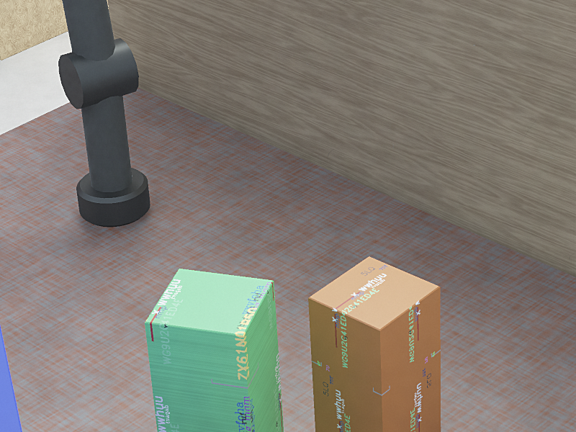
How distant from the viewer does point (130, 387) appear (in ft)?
4.948

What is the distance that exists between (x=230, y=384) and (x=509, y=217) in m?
0.522

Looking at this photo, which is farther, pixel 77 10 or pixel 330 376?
pixel 77 10

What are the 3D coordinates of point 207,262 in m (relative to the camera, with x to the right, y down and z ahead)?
(-0.081, 0.046, 1.678)

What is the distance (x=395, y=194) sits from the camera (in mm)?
1770

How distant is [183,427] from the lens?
1263 millimetres

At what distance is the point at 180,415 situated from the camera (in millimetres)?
1258

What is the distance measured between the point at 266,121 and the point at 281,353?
409 millimetres

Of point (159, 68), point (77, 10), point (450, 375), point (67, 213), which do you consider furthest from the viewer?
point (159, 68)

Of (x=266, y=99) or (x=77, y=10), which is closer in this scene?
(x=77, y=10)

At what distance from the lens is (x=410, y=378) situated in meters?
1.276

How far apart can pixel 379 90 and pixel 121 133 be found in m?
0.268

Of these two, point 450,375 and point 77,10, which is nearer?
point 450,375

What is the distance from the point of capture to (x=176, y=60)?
1948 millimetres

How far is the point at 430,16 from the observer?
1.625 meters

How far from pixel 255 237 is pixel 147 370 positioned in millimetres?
238

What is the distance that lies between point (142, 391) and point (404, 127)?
1.350 ft

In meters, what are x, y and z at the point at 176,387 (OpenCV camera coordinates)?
(-0.083, 0.127, 1.245)

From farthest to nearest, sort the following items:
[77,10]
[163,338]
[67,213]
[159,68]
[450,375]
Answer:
1. [159,68]
2. [67,213]
3. [77,10]
4. [450,375]
5. [163,338]

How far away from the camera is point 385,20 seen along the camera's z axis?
5.486 feet

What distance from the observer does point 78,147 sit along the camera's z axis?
1.894 meters

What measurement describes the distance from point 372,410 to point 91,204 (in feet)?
1.831

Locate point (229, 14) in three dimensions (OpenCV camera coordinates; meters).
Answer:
(-0.064, -0.222, 1.844)
